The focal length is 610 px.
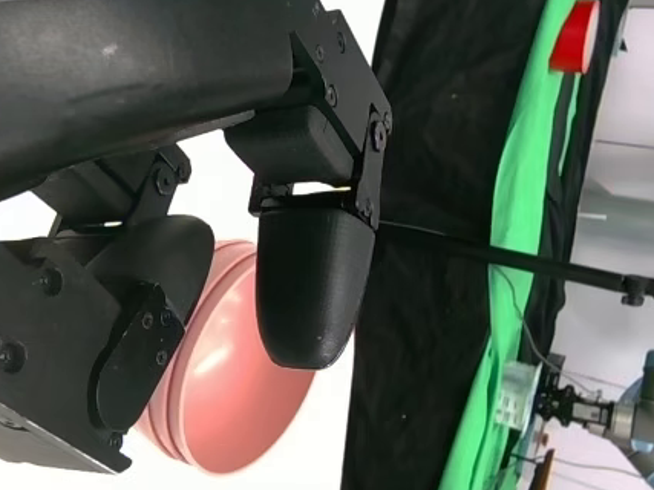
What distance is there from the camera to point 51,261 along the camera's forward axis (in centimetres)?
8.6

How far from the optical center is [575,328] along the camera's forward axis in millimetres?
2038

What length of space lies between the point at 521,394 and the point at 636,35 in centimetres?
184.2

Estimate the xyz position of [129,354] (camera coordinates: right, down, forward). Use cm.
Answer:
(-3.3, 1.8, 10.0)

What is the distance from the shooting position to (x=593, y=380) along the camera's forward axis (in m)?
2.04

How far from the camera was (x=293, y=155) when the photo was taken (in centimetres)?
12.6

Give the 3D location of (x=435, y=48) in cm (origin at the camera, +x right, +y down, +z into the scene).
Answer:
(15.3, -27.7, 86.2)

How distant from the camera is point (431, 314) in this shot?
0.93 meters

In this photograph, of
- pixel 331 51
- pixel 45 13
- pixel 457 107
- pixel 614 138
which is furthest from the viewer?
pixel 614 138

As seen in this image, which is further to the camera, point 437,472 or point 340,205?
point 437,472

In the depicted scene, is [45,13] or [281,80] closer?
[45,13]

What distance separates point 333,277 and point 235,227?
0.969 feet

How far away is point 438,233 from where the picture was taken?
911 millimetres

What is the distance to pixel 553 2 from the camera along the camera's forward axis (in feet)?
2.70

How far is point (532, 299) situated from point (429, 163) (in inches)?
17.23

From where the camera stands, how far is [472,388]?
0.92 m

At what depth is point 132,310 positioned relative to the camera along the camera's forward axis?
0.10 metres

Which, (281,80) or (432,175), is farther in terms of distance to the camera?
(432,175)

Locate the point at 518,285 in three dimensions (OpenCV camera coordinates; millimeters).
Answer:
(322, 69, 1034)

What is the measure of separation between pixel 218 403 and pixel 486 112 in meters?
0.63

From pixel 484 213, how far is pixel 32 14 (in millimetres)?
858

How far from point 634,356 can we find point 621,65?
106.3cm

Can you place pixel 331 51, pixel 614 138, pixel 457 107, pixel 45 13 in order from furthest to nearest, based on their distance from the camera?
pixel 614 138 → pixel 457 107 → pixel 331 51 → pixel 45 13
